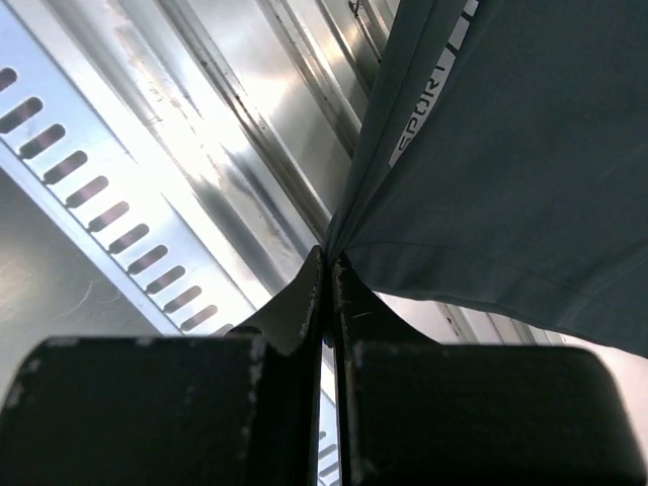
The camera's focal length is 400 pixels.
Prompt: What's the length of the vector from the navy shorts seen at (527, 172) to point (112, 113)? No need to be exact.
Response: Estimated: 20 cm.

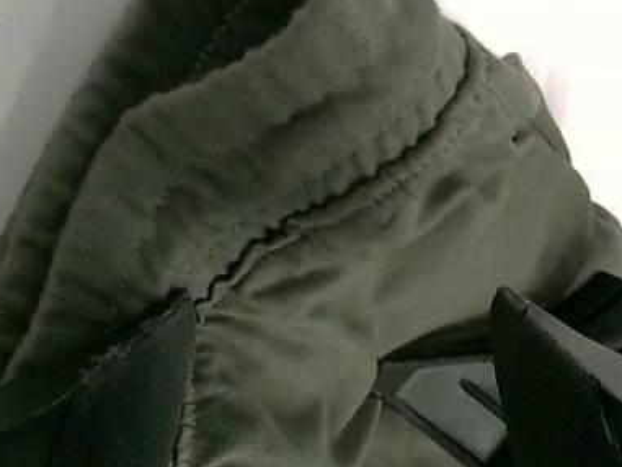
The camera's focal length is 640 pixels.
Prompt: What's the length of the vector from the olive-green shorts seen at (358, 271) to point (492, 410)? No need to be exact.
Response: Estimated: 10 cm.

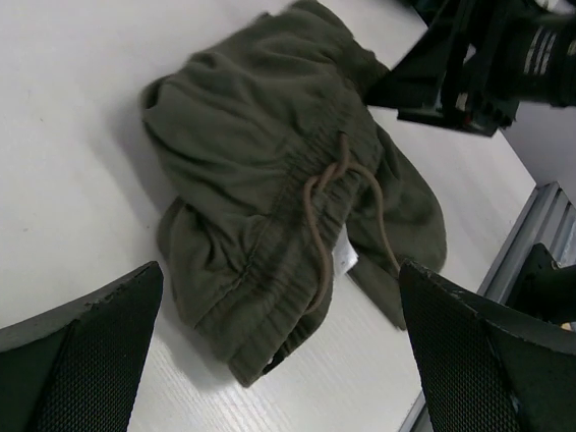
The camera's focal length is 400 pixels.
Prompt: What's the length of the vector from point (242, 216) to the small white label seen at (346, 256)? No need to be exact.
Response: Estimated: 10 cm.

